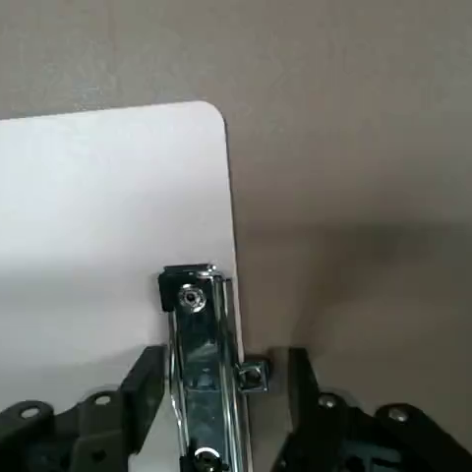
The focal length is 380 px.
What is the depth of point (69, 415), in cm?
10.7
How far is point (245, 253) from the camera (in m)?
0.153
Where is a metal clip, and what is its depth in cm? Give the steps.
Pixel: (207, 374)
Edge pixels: (169, 373), (254, 363)
Apparent span = sqrt((254 - 169)^2 + (373 - 363)^2) = 86 px
Physical span: about 3.4 cm
Distance = focal length * physical span / apparent span = 380 * 3.4 / 86 = 15.0 cm
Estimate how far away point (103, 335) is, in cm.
16.1
